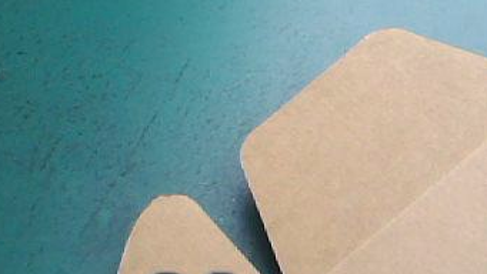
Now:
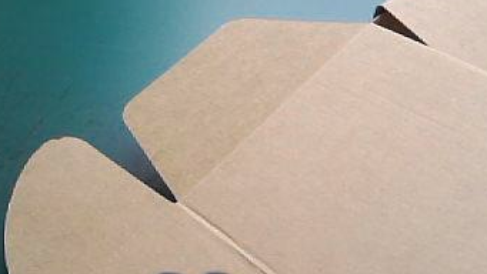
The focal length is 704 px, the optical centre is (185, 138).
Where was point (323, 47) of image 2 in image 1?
out of view
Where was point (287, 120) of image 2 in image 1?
[431, 213]
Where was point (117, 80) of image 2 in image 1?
[241, 55]
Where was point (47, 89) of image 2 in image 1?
[163, 66]
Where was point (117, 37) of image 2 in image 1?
out of view
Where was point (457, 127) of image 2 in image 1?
out of view
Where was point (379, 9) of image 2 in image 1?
out of view
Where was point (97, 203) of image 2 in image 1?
out of view
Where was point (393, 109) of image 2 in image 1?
out of view
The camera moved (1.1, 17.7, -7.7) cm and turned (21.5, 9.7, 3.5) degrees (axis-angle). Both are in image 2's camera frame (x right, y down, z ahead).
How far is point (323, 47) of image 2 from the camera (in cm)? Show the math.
Match in image 1: out of view, so can't triangulate
Depth by eye ~ 45.3 cm
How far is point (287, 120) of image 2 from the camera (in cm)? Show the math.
Match in image 1: (431, 213)
Lens distortion: small
Without the rotation = (431, 213) rotated by (-21.5, -9.7, -3.5) degrees = (335, 482)
Disparity in y = 482 - 120 = 362 px
Pixels from centre = 482 - 138 = 344 px
Depth = (focal length * move down - pixels from centre * move ahead) / disparity = (704 * 17.7 - 344 * (-7.7)) / 362 = (12460.8 - (-2648.8)) / 362 = 15109.6 / 362 = 41.7 cm
